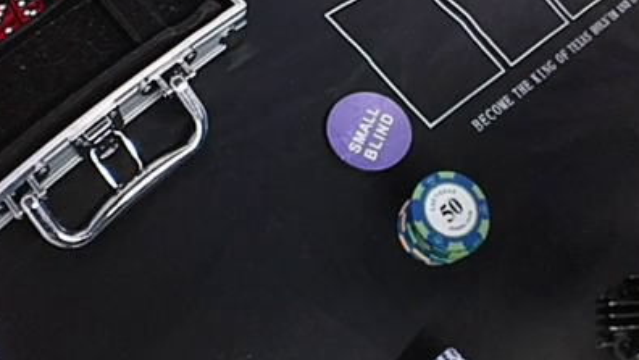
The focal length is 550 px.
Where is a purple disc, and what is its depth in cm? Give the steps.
Pixel: (367, 125)
Opposite edges: (328, 131), (410, 131)
Size in the image = 410 − 328 = 82 px
True size ≈ 4.6 cm
Distance from the camera = focal length × true size ÷ size in the image = 550 × 4.6 ÷ 82 = 30.9 cm
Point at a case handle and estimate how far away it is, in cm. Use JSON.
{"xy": [52, 230], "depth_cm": 22.6}
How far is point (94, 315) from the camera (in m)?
0.229
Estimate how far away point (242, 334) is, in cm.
24.5
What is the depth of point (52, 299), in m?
0.226
